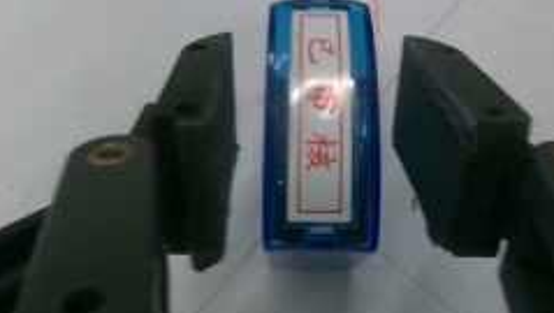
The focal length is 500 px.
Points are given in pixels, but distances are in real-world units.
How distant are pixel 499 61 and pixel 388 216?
0.057 metres

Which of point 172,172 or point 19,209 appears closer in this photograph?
point 172,172

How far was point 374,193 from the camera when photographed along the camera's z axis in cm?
9.5

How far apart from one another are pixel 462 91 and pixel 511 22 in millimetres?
79

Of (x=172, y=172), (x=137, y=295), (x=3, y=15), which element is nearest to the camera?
(x=137, y=295)

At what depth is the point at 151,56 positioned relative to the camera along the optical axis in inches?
5.96

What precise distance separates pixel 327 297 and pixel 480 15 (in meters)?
0.094

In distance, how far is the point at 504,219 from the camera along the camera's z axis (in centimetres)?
8.3

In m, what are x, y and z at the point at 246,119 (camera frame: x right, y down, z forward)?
(-0.009, -0.011, 0.144)

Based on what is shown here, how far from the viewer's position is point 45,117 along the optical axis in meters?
0.148

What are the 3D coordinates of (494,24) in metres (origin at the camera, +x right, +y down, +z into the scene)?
(0.065, -0.040, 0.147)

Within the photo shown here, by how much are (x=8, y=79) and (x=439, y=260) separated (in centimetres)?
13.5

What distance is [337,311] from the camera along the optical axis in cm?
13.0

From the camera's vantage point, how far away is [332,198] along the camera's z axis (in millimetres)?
94

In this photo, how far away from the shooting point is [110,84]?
0.150 meters

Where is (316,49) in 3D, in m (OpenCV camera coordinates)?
(0.008, -0.021, 0.097)

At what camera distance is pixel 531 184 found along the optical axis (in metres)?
0.074

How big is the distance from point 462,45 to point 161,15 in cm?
9.2

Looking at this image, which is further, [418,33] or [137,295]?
[418,33]

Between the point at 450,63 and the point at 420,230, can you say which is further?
the point at 420,230

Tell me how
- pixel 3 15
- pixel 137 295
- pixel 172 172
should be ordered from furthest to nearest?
pixel 3 15, pixel 172 172, pixel 137 295

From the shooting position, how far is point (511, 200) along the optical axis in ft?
0.265
